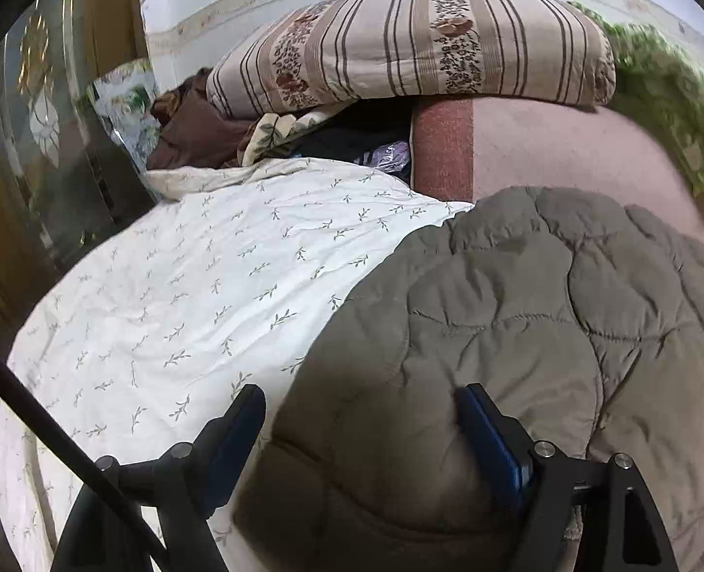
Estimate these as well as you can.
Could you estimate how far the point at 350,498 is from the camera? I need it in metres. 0.080 metres.
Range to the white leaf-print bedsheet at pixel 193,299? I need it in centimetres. 30.4 centimetres.
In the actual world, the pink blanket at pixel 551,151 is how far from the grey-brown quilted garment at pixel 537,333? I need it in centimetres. 40.0 centimetres.
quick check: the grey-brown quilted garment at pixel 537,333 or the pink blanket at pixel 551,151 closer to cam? The grey-brown quilted garment.
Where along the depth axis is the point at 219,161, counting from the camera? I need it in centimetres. 50.1 centimetres.
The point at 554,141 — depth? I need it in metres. 0.348 metres.
